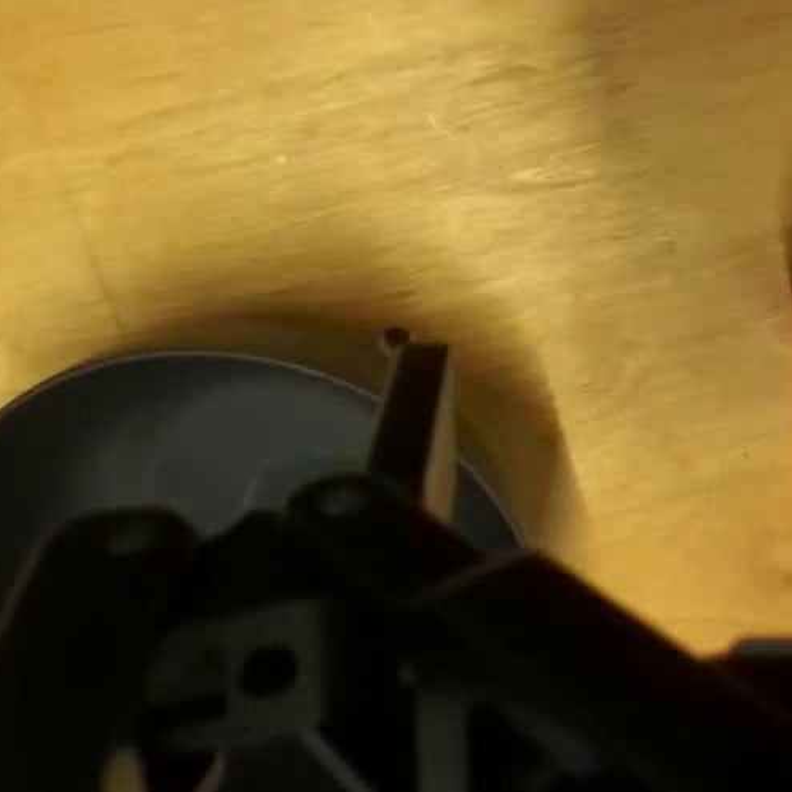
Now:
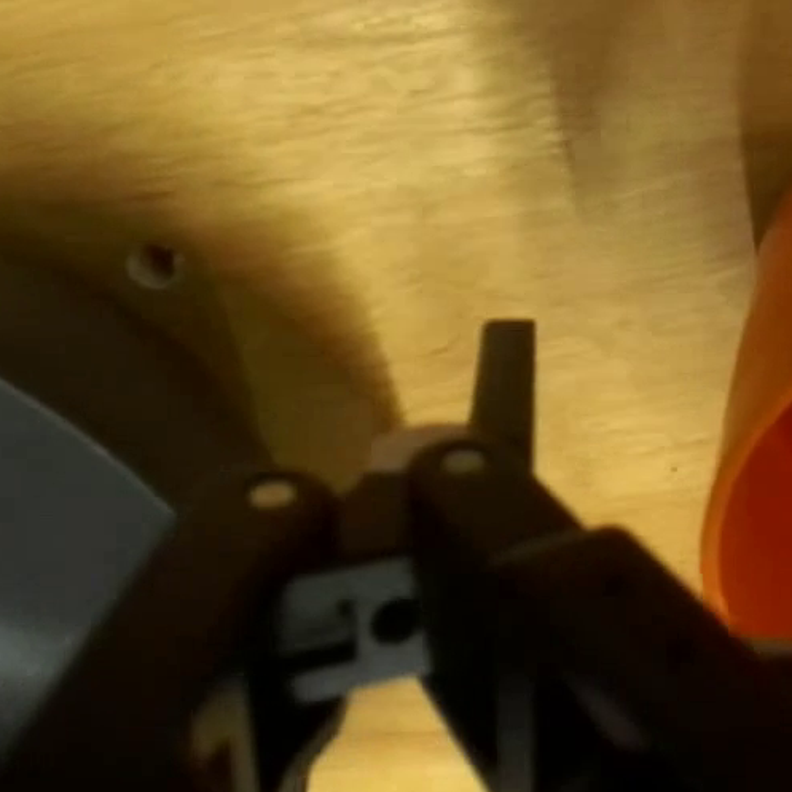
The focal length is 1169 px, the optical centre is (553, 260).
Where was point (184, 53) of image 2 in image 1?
[427, 201]
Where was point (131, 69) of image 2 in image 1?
[391, 213]
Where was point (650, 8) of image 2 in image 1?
[722, 157]
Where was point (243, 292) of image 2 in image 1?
[456, 355]
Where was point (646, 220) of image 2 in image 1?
[723, 288]
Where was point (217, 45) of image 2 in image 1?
[449, 195]
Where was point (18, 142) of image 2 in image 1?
[310, 265]
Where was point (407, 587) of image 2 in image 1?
on the gripper
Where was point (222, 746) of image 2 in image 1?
on the gripper
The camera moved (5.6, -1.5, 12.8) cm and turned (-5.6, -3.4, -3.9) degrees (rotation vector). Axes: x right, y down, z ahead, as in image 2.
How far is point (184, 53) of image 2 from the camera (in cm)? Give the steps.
Same point in image 1: (427, 201)
Lens distortion: small
With the camera's turn undone = (427, 201) rotated by (5.6, 3.4, 3.9) degrees = (504, 80)
Disparity in x = 504 - 184 = 320 px
Pixels from centre = 504 - 553 = -49 px
Depth = (focal length * move right - pixels from centre * move ahead) / disparity = (1169 * 5.6 - (-49) * 12.8) / 320 = (6546.4 - (-627.2)) / 320 = 7173.6 / 320 = 22.4 cm
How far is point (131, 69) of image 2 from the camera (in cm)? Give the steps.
Same point in image 1: (391, 213)
Lens distortion: small
With the camera's turn undone = (391, 213) rotated by (5.6, 3.4, 3.9) degrees = (468, 90)
Disparity in x = 468 - 131 = 337 px
Pixels from centre = 468 - 553 = -85 px
Depth = (focal length * move right - pixels from centre * move ahead) / disparity = (1169 * 5.6 - (-85) * 12.8) / 337 = (6546.4 - (-1088)) / 337 = 7634.4 / 337 = 22.7 cm
